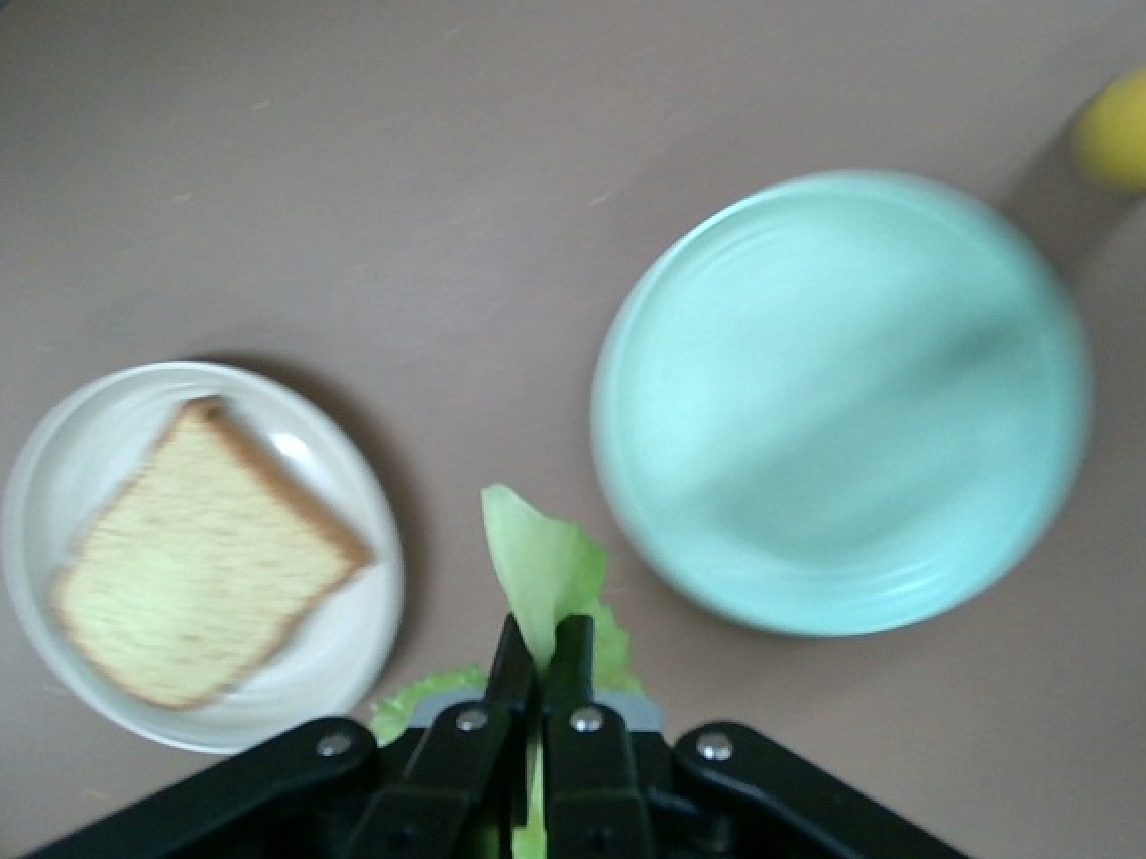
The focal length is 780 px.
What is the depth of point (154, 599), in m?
0.373
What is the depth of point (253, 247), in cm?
37.5
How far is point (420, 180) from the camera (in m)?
0.362
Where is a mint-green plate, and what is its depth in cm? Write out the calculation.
Position in the image: (838, 414)
Endpoints: (594, 404), (1086, 404)
Size in pixels = 1086 - 594 = 492 px
Physical size ~ 21.8 cm
Depth = focal length * physical size / size in pixels = 780 * 21.8 / 492 = 34.6 cm
